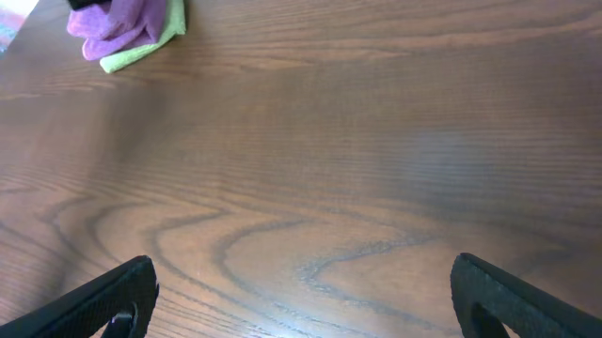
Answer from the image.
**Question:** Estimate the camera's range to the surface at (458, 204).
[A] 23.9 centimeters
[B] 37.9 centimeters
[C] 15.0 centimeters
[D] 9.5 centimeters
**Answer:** [A] 23.9 centimeters

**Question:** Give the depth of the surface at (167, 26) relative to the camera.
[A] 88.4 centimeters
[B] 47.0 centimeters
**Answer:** [B] 47.0 centimeters

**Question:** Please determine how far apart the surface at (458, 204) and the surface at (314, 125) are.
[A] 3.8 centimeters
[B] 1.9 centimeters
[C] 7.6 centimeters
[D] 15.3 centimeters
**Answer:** [D] 15.3 centimeters

